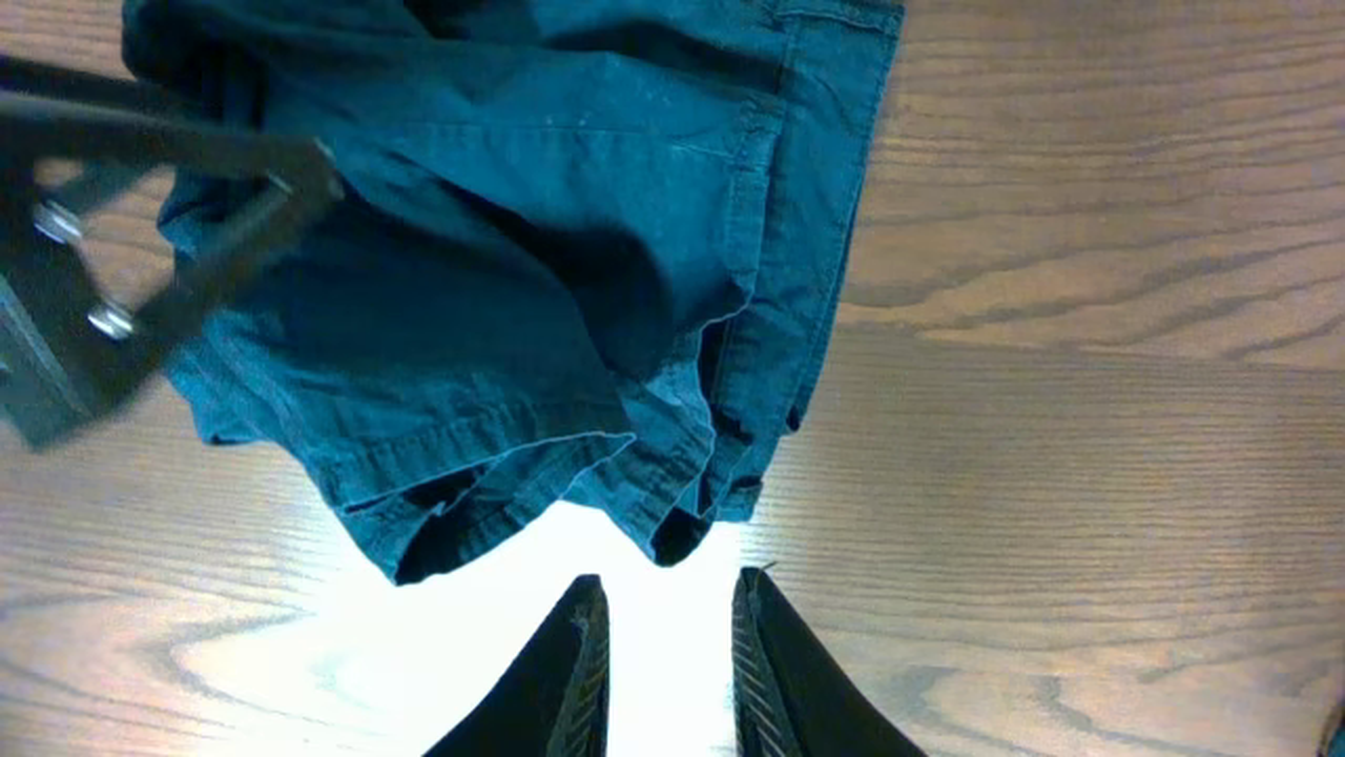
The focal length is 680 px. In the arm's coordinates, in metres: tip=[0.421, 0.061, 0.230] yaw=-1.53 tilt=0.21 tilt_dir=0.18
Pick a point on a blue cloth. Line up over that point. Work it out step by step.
Blue cloth: pixel (530, 337)
Spot straight below the gripper: (681, 378)
Gap right in the picture ≈ -0.051 m
Gap up in the picture ≈ 0.017 m
Picture right, in the arm's axes = (cos(yaw), sin(yaw)) = (cos(-1.53), sin(-1.53)) = (0.041, -0.999)
Picture up, in the arm's axes = (-sin(yaw), cos(yaw)) = (0.999, 0.041)
Move = gap right × picture right + gap up × picture up = -0.051 × (0.041, -0.999) + 0.017 × (0.999, 0.041) = (0.015, 0.052) m
Goal = tip + move = (0.421, 0.061) + (0.015, 0.052) = (0.436, 0.113) m
Length of the move = √(0.015² + 0.052²) = 0.054 m
Lined up before the move (within 0.02 m)? 0.054 ≥ 0.02, so no
